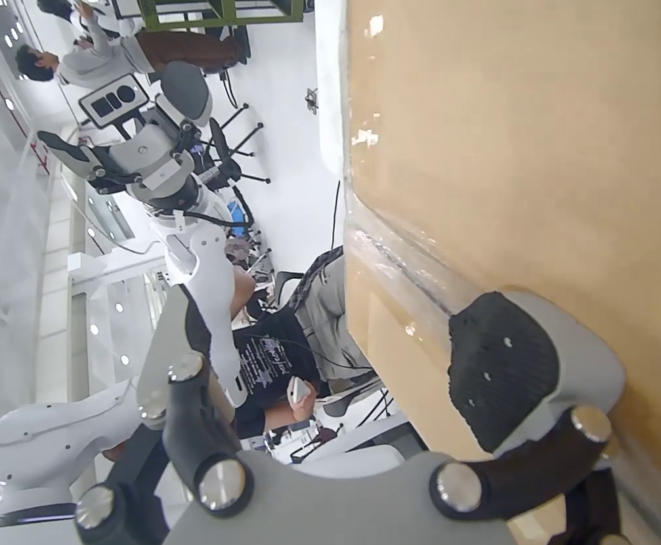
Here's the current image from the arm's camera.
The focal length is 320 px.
Depth to pixel (276,155), please. Measure in cm. Just the number.
270
i need the depth for pixel (248,71)
Measure in cm. Just the number.
270
Need depth of pixel (92,162) from the camera. Measure in cm. Just the number.
29
Distance from camera to pixel (56,480): does it exceed 100 cm? Reply YES or NO.
NO.
Is the separation between pixel (295,214) and the camera under 600 cm? Reply YES or NO.
YES.
Looking at this photo, what's the depth of pixel (302,90) in cm? Just the number.
194
